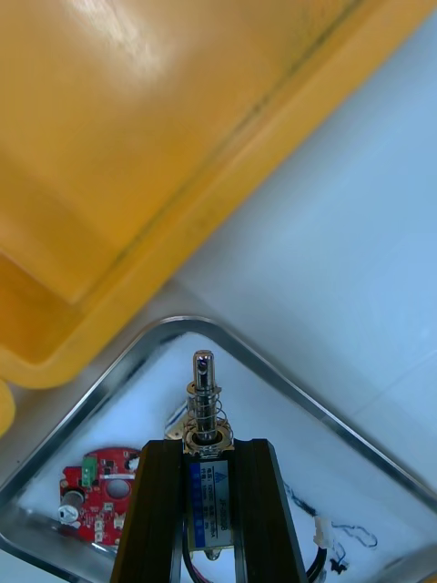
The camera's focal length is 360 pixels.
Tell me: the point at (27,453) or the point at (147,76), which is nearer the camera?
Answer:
the point at (147,76)
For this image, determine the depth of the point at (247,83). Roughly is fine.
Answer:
202 millimeters
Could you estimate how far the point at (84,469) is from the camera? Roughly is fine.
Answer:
276 millimeters
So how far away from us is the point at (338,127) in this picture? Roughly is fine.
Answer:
215 millimeters
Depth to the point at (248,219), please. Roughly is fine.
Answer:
230 millimeters
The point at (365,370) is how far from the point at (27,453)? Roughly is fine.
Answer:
274 millimeters
